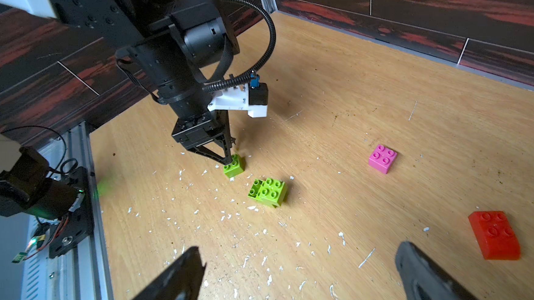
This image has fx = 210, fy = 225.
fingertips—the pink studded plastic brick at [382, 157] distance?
26.6 centimeters

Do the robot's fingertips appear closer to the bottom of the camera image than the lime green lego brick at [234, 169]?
yes

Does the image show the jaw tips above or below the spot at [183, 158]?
below

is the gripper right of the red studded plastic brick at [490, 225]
no

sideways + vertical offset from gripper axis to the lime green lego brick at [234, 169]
left by 11.3 centimeters, down by 12.8 centimeters

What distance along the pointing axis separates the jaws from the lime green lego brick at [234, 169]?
25.2 centimeters

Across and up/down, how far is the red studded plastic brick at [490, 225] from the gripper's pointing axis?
right by 23.1 centimeters, down by 10.7 centimeters

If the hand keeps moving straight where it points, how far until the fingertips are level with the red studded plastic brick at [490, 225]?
11.4 centimeters

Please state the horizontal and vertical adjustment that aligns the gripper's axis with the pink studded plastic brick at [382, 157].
right by 13.6 centimeters, down by 8.1 centimeters

